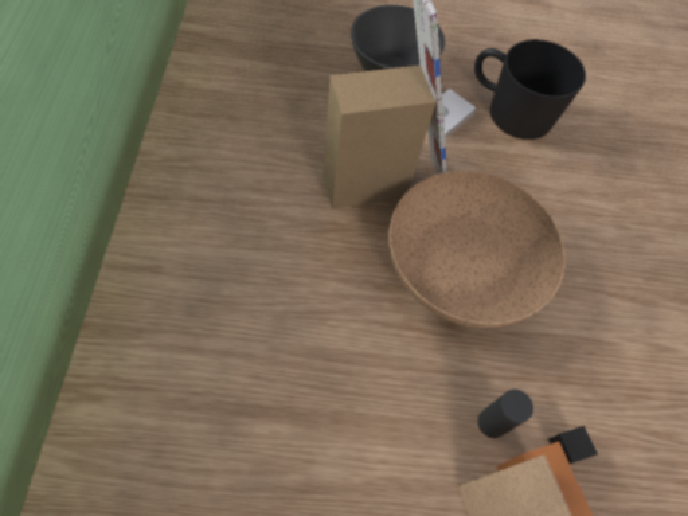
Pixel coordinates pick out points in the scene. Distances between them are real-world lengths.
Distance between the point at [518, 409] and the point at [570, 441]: 0.074m
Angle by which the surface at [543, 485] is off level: 61°
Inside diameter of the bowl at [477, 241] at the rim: 0.174m
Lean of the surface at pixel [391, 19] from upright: 22°
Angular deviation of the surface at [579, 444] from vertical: 90°
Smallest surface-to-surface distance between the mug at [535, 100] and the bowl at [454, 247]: 0.103m
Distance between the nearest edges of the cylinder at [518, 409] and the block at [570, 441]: 0.038m
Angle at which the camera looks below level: 61°
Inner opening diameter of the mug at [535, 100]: 0.090m
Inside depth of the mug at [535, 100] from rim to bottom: 0.075m
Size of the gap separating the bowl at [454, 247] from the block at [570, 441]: 0.103m
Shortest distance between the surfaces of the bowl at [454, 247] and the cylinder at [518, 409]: 0.066m
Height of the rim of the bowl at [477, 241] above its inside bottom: 0.039m
